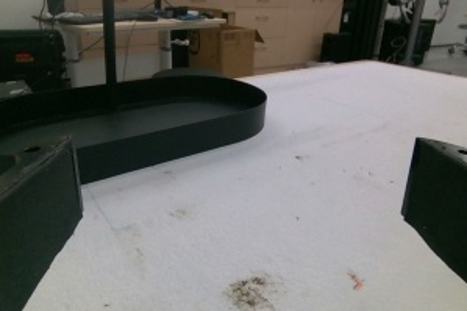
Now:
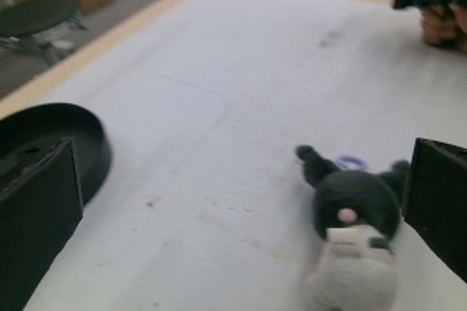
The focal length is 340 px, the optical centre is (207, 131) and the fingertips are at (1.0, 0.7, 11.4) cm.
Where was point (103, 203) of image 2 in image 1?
[250, 146]
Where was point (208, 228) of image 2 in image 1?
[363, 186]
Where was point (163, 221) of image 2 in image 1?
[311, 170]
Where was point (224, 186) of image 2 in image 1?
[382, 166]
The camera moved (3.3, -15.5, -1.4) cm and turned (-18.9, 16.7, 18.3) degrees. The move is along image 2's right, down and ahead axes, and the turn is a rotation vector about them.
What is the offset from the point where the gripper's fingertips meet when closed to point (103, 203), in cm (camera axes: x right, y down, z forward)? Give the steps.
Match in image 1: (250, 146)
Lens distortion: small
Corrected for the turn = (250, 146) rotated by (18.9, -16.7, -18.3) degrees = (135, 33)
Shift in y = 33 - 203 = -170 px
Pixels from centre = 33 - 131 = -98 px
Depth = (focal length × move down - pixels from centre × move ahead) / shift = (340 × (-15.5) - (-98) × (-1.4)) / (-170) = (-5270 - 137.2) / (-170) = -5407.2 / (-170) = 31.8 cm
Right of the camera = (x - centre x) × depth / focal length = (103 - 207) × 31.8 / 340 = -9.7 cm
Down from the camera = (y - centre y) × depth / focal length = (203 - 131) × 31.8 / 340 = 6.7 cm
From the fingertips = (right, down, depth) - fingertips = (-9.7, 6.7, 31.8) - (1.0, 0.7, 11.4) = (-10.7, 6.0, 20.4) cm
Is that point where the fingertips would close? no
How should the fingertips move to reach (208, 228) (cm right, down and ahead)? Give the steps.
Match in image 1: (363, 186)
Lens distortion: small
Corrected for the turn = (363, 186) rotated by (18.9, -16.7, -18.3) degrees = (248, 40)
Shift in y = 40 - 228 = -188 px
Pixels from centre = 40 - 131 = -91 px
Depth = (focal length × move down - pixels from centre × move ahead) / shift = (340 × (-15.5) - (-91) × (-1.4)) / (-188) = (-5270 - 127.4) / (-188) = -5397.4 / (-188) = 28.7 cm
Right of the camera = (x - centre x) × depth / focal length = (208 - 207) × 28.7 / 340 = 0.1 cm
Down from the camera = (y - centre y) × depth / focal length = (228 - 131) × 28.7 / 340 = 8.2 cm
From the fingertips = (right, down, depth) - fingertips = (0.1, 8.2, 28.7) - (1.0, 0.7, 11.4) = (-0.9, 7.5, 17.3) cm
Is that point where the fingertips would close? no
